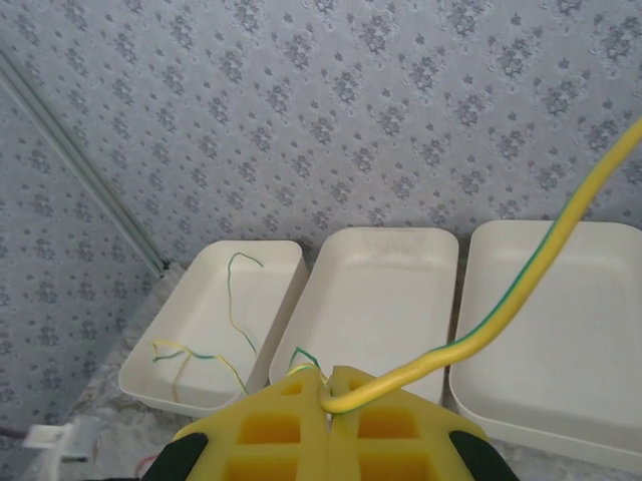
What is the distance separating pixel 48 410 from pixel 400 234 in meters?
0.777

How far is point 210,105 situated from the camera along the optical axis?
2.220 feet

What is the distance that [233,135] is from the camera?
2.330 feet

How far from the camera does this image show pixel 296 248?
79.8cm

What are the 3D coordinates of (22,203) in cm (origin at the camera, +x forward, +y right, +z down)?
(73.7, -57.0, -7.1)

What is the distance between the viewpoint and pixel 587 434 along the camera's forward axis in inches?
19.06

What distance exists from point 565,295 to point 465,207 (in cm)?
21.2

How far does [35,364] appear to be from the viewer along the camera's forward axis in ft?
2.462

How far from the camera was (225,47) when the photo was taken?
59.9 centimetres

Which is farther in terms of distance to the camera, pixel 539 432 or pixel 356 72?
pixel 356 72

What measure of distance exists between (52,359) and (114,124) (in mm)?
487

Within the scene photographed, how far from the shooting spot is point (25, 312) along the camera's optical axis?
0.736 metres

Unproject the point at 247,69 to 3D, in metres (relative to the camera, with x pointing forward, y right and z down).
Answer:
(0.614, -0.118, -0.270)

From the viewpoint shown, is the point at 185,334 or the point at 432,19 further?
the point at 185,334

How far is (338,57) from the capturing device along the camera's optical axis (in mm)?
567

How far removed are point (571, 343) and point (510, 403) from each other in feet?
0.448

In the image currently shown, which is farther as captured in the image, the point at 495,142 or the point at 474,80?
the point at 495,142
